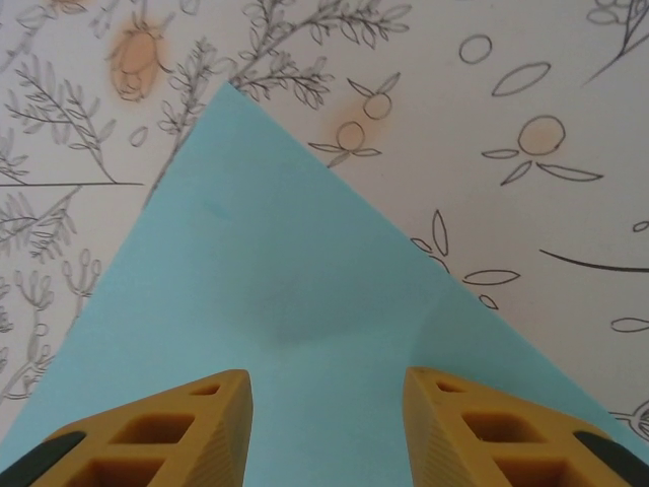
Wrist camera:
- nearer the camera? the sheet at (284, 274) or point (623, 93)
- That's point (623, 93).
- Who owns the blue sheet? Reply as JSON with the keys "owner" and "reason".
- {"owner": null, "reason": "The photo doesn't show who owns it."}
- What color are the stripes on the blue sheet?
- It has no stripes; it's plain blue.
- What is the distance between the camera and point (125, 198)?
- Depth: 11.8 cm.
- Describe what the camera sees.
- A plain light blue sheet, with one corner pointing up, lies over a pale surface decorated with dark line drawings of leaves, branches and round berry-like shapes, some tinted orange. Two yellow-orange gripper fingers with dark tips reach in from the bottom of the view.
